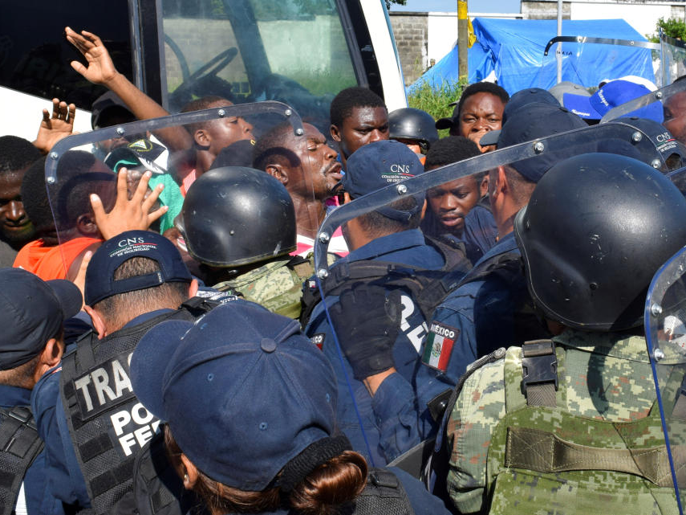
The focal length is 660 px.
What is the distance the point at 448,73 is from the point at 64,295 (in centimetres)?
1599

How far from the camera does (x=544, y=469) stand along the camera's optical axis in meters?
1.52

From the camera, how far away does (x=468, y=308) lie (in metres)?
1.93

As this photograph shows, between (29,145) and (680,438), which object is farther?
(29,145)

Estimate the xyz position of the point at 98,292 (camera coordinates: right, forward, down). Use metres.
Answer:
(-0.80, 2.17, 0.12)

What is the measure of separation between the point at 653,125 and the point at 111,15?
12.1ft

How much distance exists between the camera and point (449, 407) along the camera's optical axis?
1.72 m

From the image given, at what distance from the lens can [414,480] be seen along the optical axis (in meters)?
1.52

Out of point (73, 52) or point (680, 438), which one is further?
point (73, 52)

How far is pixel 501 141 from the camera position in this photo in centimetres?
297

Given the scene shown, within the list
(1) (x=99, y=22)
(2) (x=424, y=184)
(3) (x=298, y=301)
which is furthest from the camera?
(1) (x=99, y=22)

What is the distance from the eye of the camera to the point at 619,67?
15.2 metres

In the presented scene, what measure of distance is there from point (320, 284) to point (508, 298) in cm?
57

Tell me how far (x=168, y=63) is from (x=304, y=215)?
189 cm

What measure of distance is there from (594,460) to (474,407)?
306 mm

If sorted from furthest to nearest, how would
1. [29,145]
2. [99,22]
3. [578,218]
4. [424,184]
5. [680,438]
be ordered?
1. [99,22]
2. [29,145]
3. [424,184]
4. [578,218]
5. [680,438]

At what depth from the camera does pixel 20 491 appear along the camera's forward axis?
202 centimetres

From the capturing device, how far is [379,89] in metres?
5.45

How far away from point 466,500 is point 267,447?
703mm

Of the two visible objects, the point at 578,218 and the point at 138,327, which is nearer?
the point at 578,218

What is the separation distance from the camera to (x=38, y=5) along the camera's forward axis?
15.6ft

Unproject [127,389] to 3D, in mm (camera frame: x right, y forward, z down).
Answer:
(-640, 1973, 392)

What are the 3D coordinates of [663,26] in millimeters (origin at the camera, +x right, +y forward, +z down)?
(11960, 24282, -8633)
